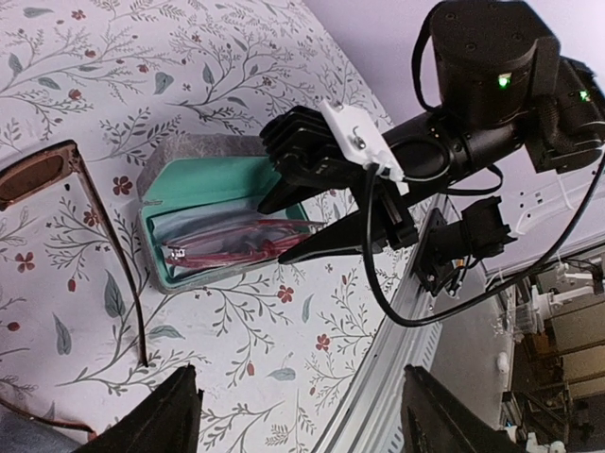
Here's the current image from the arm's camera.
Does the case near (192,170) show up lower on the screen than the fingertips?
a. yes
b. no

b

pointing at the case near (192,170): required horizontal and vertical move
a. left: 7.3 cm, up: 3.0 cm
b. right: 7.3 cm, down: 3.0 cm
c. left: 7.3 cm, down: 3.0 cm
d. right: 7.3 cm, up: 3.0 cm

a

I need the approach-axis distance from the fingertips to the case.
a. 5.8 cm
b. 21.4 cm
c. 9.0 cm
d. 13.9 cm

d

